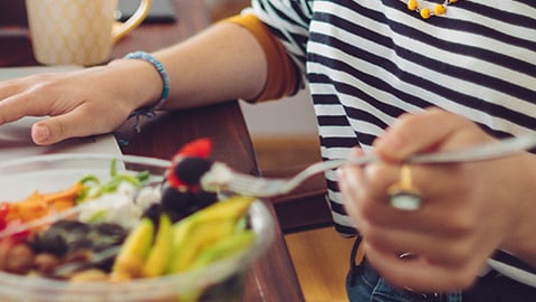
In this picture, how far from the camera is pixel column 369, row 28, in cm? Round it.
97cm

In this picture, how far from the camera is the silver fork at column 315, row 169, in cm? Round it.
51cm

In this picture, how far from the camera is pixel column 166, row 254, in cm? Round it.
47cm

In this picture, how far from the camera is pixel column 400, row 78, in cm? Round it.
93cm

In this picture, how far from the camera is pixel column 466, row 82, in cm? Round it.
88cm

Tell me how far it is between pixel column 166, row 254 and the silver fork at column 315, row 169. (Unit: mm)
89mm

